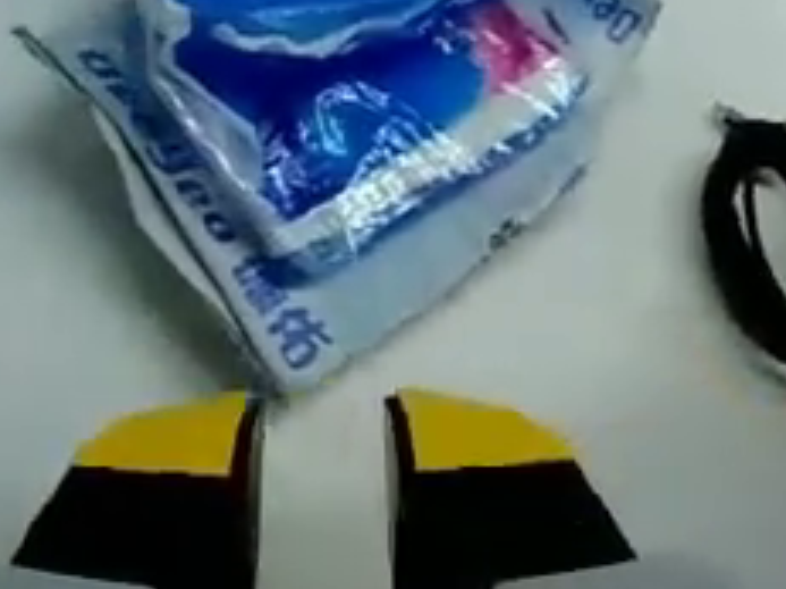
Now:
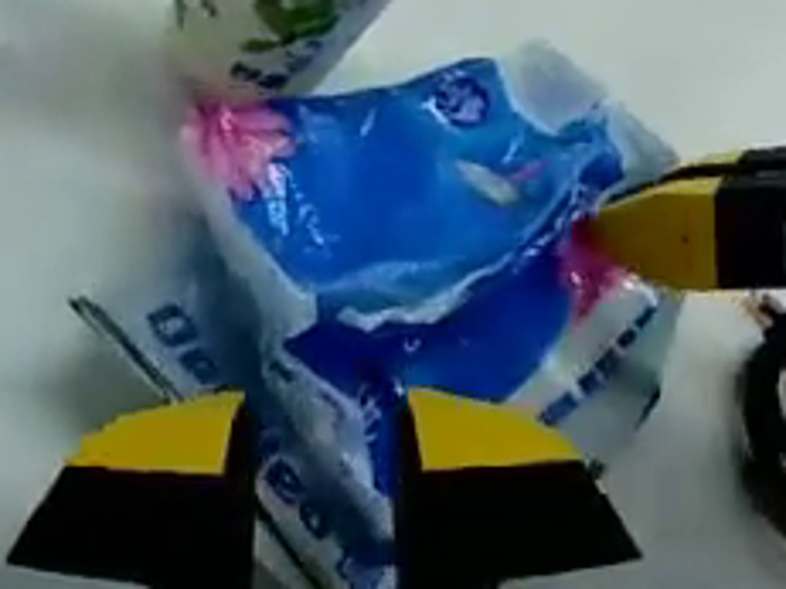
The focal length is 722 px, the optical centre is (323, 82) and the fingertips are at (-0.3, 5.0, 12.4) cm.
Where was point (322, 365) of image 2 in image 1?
[224, 94]
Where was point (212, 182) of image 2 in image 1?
out of view
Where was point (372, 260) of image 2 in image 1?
[268, 7]
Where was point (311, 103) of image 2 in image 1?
out of view
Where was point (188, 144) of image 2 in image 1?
out of view
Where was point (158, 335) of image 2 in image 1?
[88, 68]
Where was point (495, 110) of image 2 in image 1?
out of view
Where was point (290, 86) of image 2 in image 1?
out of view
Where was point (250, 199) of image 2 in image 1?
out of view
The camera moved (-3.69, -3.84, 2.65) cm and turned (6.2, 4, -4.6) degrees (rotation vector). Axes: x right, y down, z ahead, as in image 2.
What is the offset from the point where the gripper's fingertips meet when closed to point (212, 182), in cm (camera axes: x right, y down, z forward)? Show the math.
In image 1: out of view, so can't triangulate
Estimated depth ≈ 14.6 cm
Right of the camera = (x − centre x) × depth / focal length = (212 − 323) × 14.6 / 722 = -2.2 cm
Down from the camera = (y − centre y) × depth / focal length = (182 − 82) × 14.6 / 722 = 2.0 cm
Offset = (right, down, depth) − fingertips = (-2.2, 2.0, 14.6) − (-0.3, 5.0, 12.4) = (-1.9, -3.0, 2.2) cm
Between the fingers? no
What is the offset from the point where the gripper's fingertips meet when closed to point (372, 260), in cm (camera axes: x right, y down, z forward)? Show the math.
In image 1: (268, 7)
Lens distortion: small
With the camera's turn undone = (268, 7) rotated by (-6.2, -4, 4.6) degrees = (221, 79)
Disparity in y = 79 − 260 = -181 px
Pixels from centre = 79 − 82 = -3 px
Depth = (focal length × move down − pixels from centre × move ahead) / disparity = (722 × (-3.84) − (-3) × 2.65) / (-181) = (-2772.48 − (-7.95)) / (-181) = -2764.53 / (-181) = 15.3 cm
Right of the camera = (x − centre x) × depth / focal length = (372 − 323) × 15.3 / 722 = 1.0 cm
Down from the camera = (y − centre y) × depth / focal length = (260 − 82) × 15.3 / 722 = 3.8 cm
Offset = (right, down, depth) − fingertips = (1.0, 3.8, 15.3) − (-0.3, 5.0, 12.4) = (1.3, -1.2, 2.9) cm
Between the fingers? no
